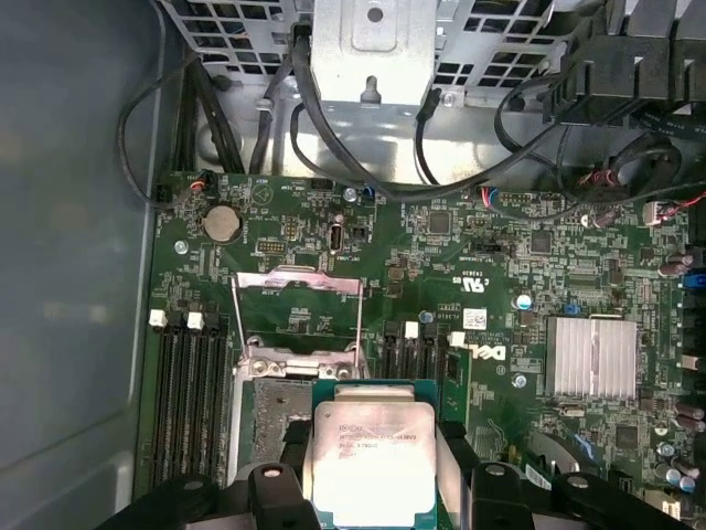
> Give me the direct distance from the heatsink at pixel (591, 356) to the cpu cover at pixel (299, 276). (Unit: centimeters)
~16.3 cm.
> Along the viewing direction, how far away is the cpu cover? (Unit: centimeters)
~24.1 cm.
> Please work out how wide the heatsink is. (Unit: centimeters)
~4.7 cm.
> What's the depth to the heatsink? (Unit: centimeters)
~23.3 cm.
